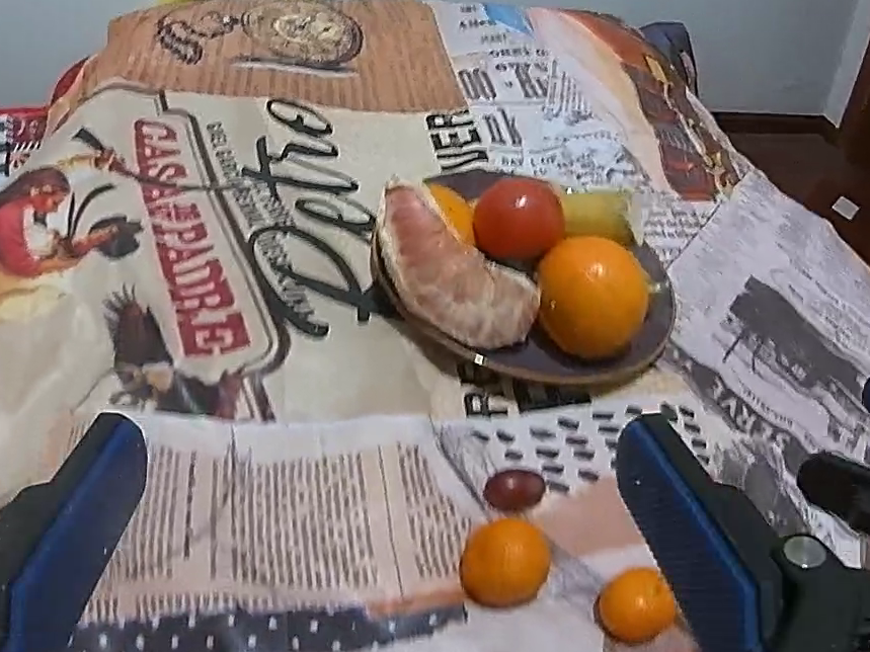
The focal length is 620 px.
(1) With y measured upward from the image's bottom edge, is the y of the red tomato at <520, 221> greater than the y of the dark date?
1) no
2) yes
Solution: 2
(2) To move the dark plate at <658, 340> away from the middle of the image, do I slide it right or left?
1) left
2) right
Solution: 2
